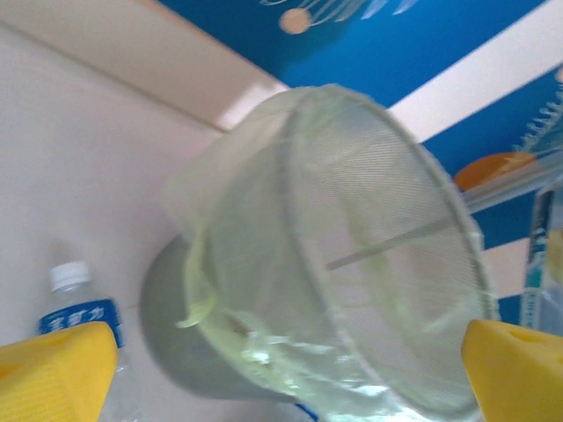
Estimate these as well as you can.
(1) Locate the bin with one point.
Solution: (352, 265)
